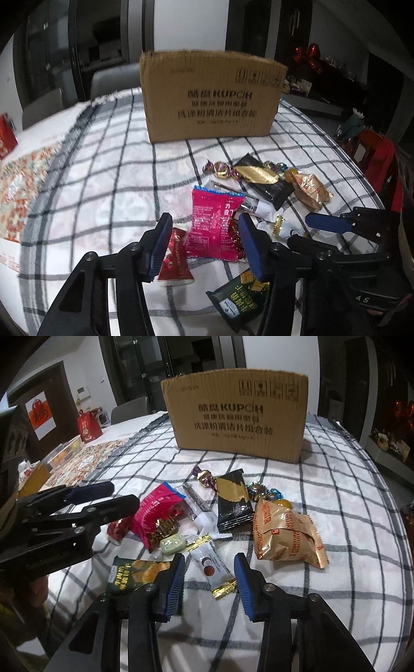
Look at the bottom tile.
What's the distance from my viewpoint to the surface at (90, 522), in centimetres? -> 8.5 cm
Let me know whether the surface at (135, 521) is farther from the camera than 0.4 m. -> no
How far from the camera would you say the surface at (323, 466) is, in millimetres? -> 222 mm
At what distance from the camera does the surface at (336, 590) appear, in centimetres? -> 10.5 cm
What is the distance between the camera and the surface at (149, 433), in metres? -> 0.440 m
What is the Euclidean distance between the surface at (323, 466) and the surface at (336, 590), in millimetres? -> 214 mm
